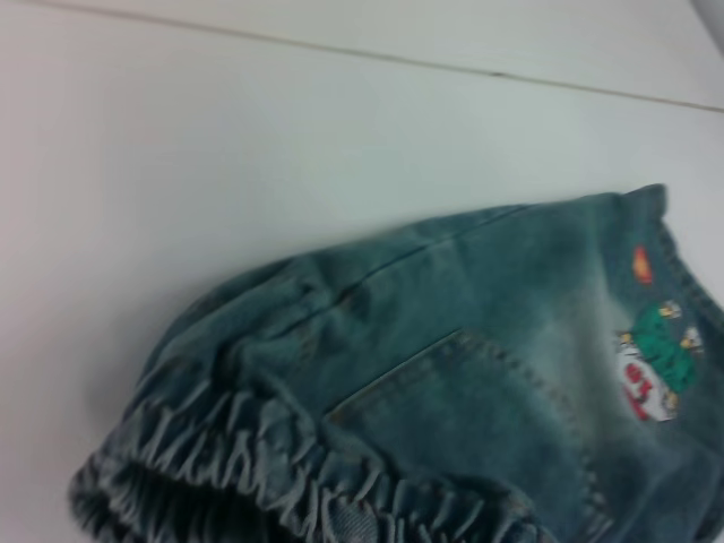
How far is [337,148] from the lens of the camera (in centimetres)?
38.0

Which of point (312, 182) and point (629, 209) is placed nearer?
point (312, 182)

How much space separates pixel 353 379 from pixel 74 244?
127 mm

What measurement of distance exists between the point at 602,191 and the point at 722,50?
18.15 inches

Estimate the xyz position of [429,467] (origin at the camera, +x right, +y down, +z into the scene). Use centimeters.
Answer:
(3.2, 8.4, 30.0)

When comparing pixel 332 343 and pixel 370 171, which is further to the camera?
pixel 370 171

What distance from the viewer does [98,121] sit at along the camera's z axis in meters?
0.302

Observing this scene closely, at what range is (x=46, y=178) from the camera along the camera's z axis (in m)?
0.277

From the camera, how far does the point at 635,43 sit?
0.691 meters

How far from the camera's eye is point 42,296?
10.06 inches

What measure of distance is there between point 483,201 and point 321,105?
4.69 inches

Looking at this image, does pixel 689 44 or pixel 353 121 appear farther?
pixel 689 44

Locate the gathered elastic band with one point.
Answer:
[283, 475]

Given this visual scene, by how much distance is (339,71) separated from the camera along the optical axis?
1.348ft

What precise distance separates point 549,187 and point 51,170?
1.076 feet

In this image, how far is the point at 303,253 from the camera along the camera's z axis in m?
0.324

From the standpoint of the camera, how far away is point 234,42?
371mm

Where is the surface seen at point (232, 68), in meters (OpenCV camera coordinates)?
(-0.064, -0.108, 0.362)
